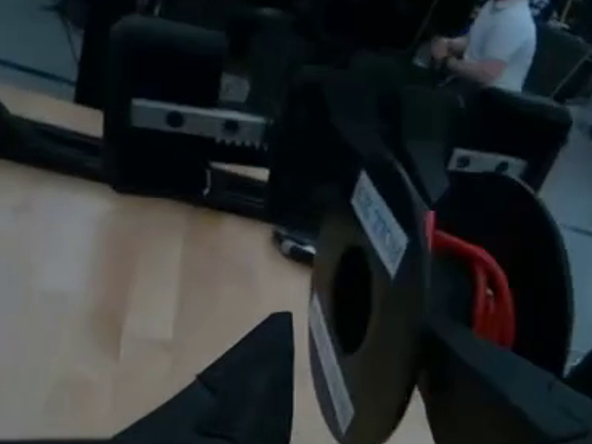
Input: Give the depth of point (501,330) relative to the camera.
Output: That's 12.3 centimetres.
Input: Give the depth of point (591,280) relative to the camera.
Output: That's 287.2 centimetres.
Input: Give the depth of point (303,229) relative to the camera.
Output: That's 20.3 centimetres.
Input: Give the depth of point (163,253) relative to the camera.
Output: That's 56.3 centimetres.
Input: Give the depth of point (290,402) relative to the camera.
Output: That's 9.6 centimetres.
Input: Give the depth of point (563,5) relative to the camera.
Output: That's 385.9 centimetres.
